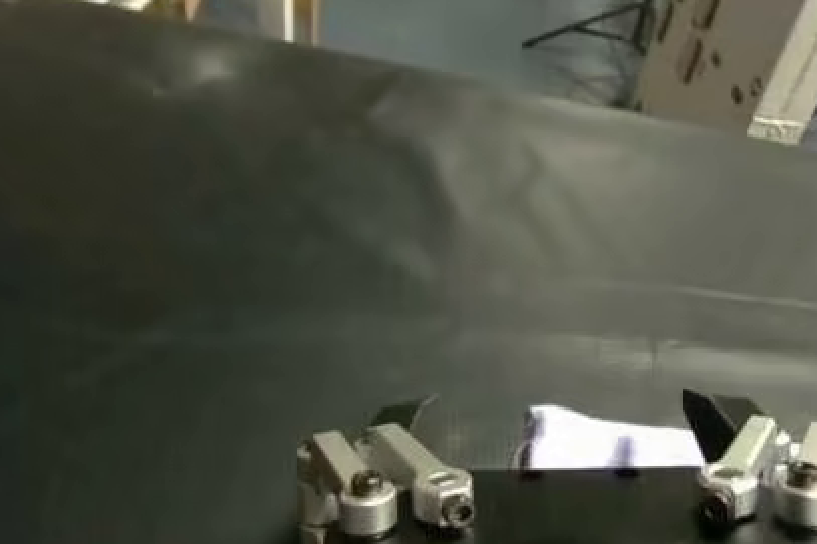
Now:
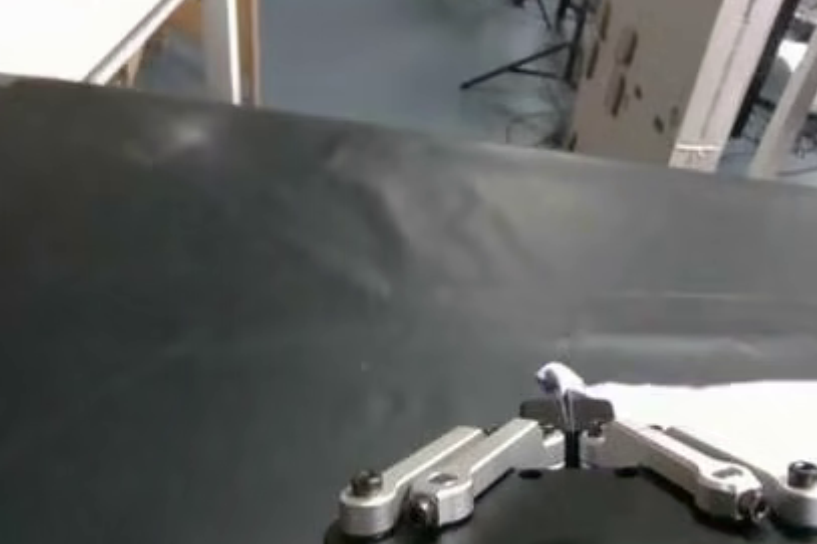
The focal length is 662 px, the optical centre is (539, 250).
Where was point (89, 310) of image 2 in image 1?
[63, 279]
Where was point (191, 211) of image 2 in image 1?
[204, 162]
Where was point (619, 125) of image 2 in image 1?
[691, 94]
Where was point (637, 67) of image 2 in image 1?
[716, 31]
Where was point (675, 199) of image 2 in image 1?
[784, 182]
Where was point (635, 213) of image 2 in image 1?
[736, 196]
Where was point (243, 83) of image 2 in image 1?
[298, 25]
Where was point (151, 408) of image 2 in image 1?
[122, 416]
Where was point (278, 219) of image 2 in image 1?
[306, 178]
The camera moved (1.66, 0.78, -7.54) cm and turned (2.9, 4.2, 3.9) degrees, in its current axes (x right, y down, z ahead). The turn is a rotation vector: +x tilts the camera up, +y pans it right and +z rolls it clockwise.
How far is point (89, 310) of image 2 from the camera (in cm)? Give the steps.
Match in image 1: (63, 279)
Lens distortion: small
Corrected for the turn = (63, 279) rotated by (-2.9, -4.2, -3.9) degrees = (-13, 352)
Shift in x = -13 - 89 = -102 px
Pixels from centre = -13 - 539 = -552 px
Depth = (focal length * move right - pixels from centre * move ahead) / shift = (662 * 1.66 - (-552) * (-7.54)) / (-102) = (1098.92 - 4162.08) / (-102) = -3063.16 / (-102) = 30.0 cm
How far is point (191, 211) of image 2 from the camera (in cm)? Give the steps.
Match in image 1: (204, 162)
Lens distortion: small
Corrected for the turn = (204, 162) rotated by (-2.9, -4.2, -3.9) degrees = (138, 218)
Shift in x = 138 - 191 = -53 px
Pixels from centre = 138 - 539 = -401 px
Depth = (focal length * move right - pixels from centre * move ahead) / shift = (662 * 1.66 - (-401) * (-7.54)) / (-53) = (1098.92 - 3023.54) / (-53) = -1924.62 / (-53) = 36.3 cm
